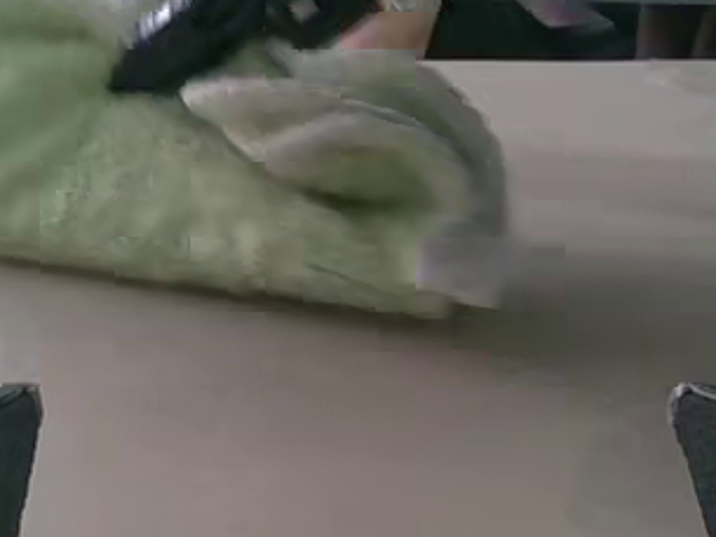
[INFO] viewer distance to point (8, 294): 33 cm
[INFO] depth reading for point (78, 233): 32 cm
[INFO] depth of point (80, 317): 30 cm
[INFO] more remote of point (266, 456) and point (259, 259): point (259, 259)
